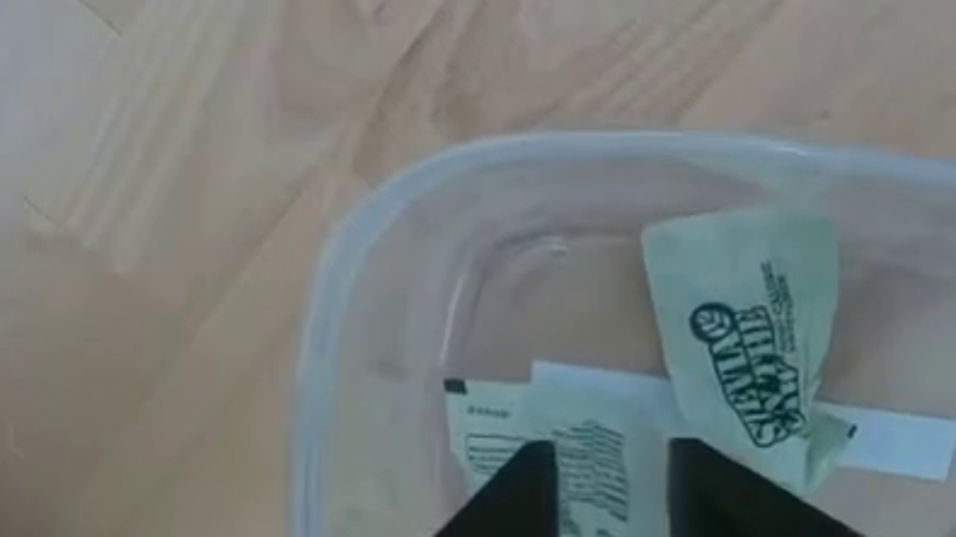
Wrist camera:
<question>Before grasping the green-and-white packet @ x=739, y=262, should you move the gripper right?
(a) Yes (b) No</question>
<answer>a</answer>
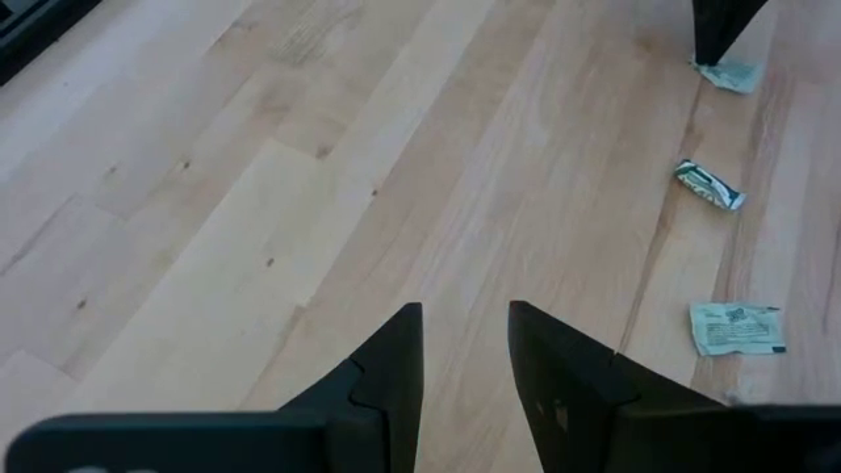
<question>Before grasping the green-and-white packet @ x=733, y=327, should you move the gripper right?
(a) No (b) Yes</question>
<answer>b</answer>
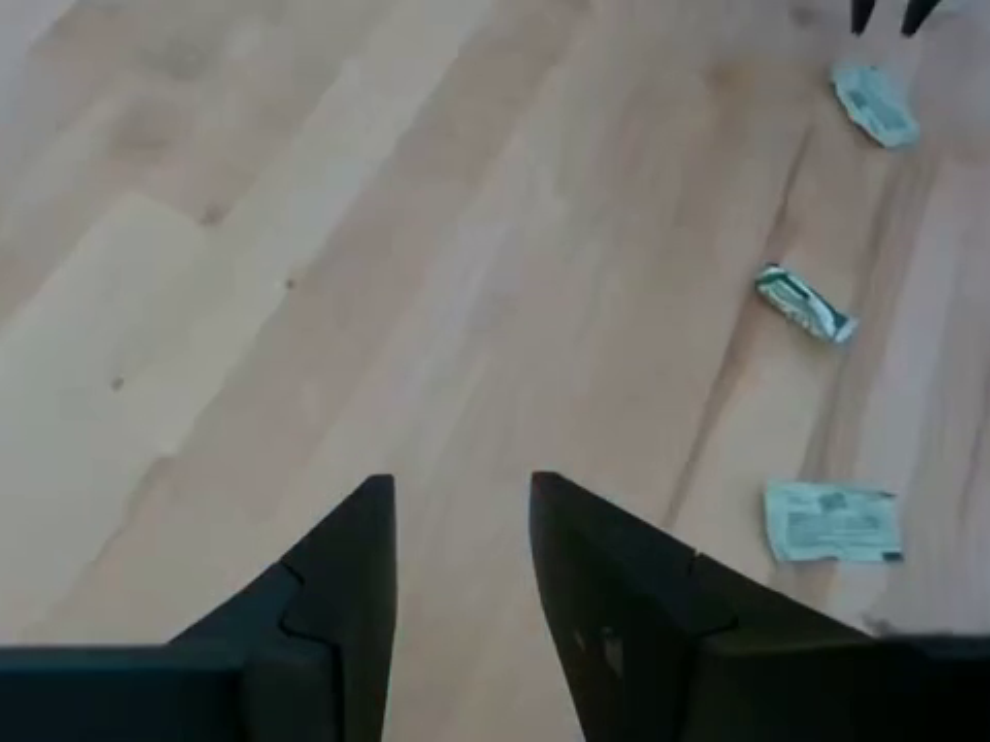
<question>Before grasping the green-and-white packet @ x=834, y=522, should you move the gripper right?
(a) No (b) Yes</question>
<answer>b</answer>
